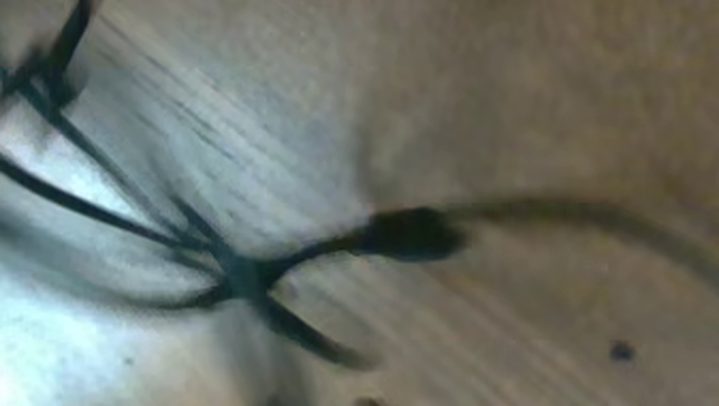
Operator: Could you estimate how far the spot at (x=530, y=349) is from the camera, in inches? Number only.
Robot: 7.5
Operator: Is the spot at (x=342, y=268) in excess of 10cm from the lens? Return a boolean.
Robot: True
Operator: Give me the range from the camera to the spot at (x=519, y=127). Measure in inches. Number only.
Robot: 7.2
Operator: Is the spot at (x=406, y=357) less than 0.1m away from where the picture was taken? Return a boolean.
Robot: False
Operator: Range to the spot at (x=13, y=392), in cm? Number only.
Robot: 31.7
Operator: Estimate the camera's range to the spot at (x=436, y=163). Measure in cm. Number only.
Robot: 19.7
